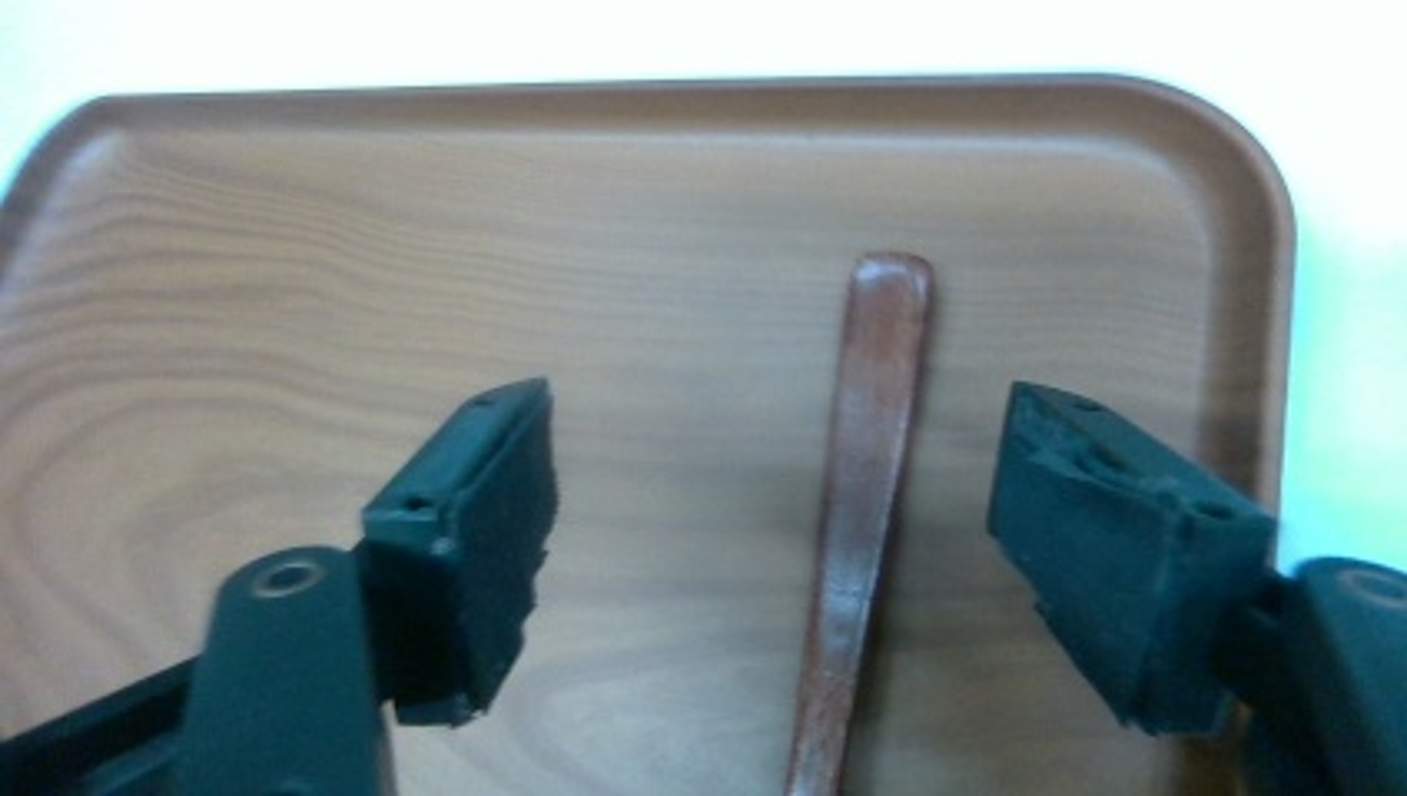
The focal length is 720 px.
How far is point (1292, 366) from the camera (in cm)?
12.1
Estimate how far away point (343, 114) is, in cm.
21.8
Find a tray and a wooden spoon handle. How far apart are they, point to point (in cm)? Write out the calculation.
Tray: pixel (300, 260), depth ~ 21.1 cm
Wooden spoon handle: pixel (890, 283), depth ~ 14.6 cm
Difference across the image ~ 15.7 cm
Depth difference = 21.1 - 14.6 = 6.5 cm
Straight-line distance = sqrt(difference across the image**2 + depth difference**2) = sqrt(15.7**2 + 6.5**2) = 17.0 cm
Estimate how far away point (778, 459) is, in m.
0.144
